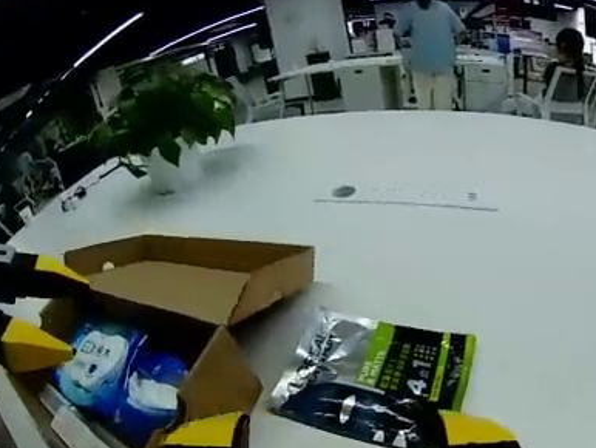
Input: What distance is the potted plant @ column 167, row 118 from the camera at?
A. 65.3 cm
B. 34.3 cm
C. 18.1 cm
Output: A. 65.3 cm
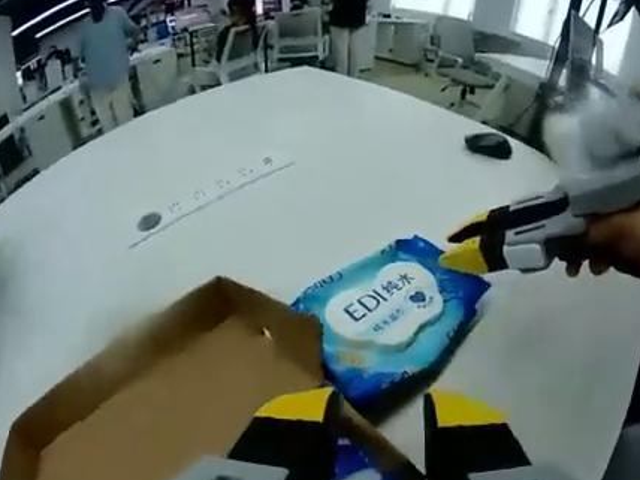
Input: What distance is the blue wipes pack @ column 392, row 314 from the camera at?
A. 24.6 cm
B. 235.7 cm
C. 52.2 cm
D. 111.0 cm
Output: A. 24.6 cm
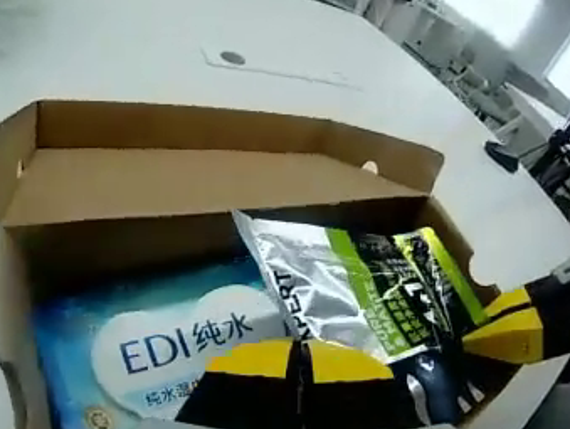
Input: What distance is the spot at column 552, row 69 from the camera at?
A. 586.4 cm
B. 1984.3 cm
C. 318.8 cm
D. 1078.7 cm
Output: C. 318.8 cm
